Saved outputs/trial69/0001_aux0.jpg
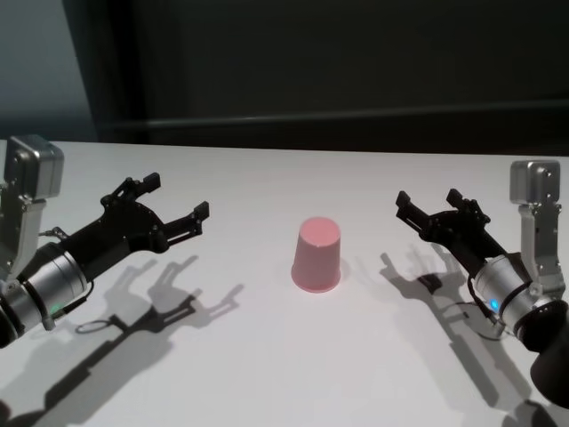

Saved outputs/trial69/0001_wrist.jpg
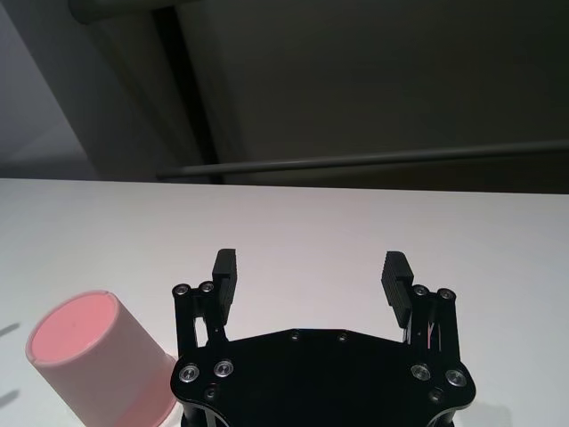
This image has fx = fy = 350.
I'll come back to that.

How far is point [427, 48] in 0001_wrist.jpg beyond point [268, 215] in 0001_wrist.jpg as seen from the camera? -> 33.6 centimeters.
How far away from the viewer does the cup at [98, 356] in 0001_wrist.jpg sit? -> 19.0 centimeters.
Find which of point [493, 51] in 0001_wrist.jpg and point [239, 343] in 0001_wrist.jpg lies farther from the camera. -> Point [493, 51] in 0001_wrist.jpg.
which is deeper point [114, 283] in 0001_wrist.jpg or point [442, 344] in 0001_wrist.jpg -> Point [114, 283] in 0001_wrist.jpg.
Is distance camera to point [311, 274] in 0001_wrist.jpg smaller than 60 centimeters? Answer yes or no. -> Yes.
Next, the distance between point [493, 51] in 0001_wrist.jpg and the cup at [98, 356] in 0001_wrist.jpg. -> 85.4 centimeters.
